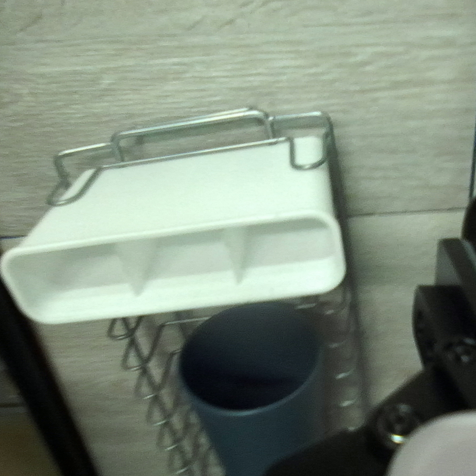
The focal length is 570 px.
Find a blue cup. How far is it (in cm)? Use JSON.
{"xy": [251, 354], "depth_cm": 38.9}
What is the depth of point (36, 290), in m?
0.272
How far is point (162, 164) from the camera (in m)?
0.313
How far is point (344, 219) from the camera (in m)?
0.357
